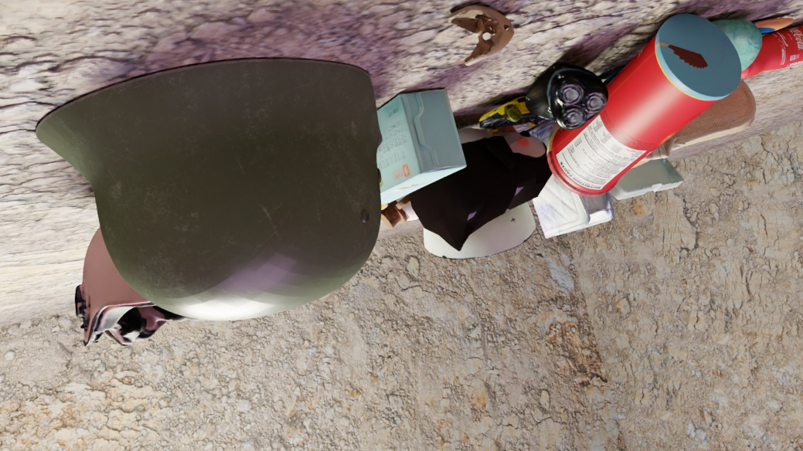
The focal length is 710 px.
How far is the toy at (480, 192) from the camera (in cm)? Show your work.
Edge pixels: (409, 195), (539, 194)
Physical size parallel to the image plane: about 15.5 cm
Size in the image = sqrt((539 - 409)^2 + (195 - 194)^2) = 130 px
Distance from the camera = focal length * physical size / size in the image = 710 * 15.5 / 130 = 84.7 cm
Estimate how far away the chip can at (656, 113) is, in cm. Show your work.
Edge pixels: (723, 32), (568, 187)
Physical size parallel to the image plane: about 21.0 cm
Size in the image = sqrt((723 - 568)^2 + (187 - 32)^2) = 219 px
Distance from the camera = focal length * physical size / size in the image = 710 * 21.0 / 219 = 68.1 cm
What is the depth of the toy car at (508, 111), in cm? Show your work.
Edge pixels: (478, 124), (546, 120)
Physical size parallel to the image plane: about 7.4 cm
Size in the image = sqrt((546 - 478)^2 + (124 - 120)^2) = 68 px
Distance from the camera = focal length * physical size / size in the image = 710 * 7.4 / 68 = 77.3 cm
